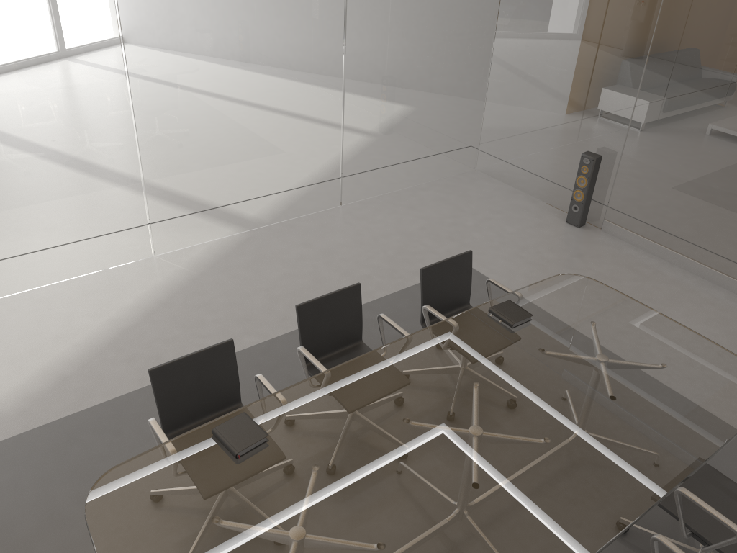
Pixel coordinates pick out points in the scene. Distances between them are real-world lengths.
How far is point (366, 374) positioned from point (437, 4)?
13.7 ft

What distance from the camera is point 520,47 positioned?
6274 millimetres

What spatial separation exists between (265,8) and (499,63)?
269cm

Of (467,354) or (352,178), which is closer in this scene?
(467,354)

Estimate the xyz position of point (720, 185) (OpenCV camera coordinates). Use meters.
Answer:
(2.80, -0.72, 5.08)

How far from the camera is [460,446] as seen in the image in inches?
106

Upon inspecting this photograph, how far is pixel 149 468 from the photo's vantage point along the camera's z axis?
2.51m

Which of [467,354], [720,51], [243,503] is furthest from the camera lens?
[720,51]

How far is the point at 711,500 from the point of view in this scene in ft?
9.43

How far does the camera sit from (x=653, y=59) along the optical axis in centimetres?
523

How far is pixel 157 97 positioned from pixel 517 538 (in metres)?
3.92

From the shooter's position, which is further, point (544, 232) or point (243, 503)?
point (544, 232)

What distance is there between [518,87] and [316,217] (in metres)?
2.44

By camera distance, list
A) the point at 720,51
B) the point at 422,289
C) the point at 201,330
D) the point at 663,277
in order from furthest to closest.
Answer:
the point at 663,277 → the point at 720,51 → the point at 201,330 → the point at 422,289

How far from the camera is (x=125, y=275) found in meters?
5.03

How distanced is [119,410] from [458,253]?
10.1 ft

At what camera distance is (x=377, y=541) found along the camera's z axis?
2.28 metres

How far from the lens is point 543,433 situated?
2767 millimetres

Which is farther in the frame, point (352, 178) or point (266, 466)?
point (352, 178)

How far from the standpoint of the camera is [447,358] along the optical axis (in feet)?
10.4

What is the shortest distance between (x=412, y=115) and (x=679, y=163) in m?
2.47

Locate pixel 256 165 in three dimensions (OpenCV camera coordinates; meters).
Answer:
(-0.96, -0.95, 5.50)

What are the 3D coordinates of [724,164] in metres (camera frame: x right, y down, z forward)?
(2.79, -0.88, 5.01)
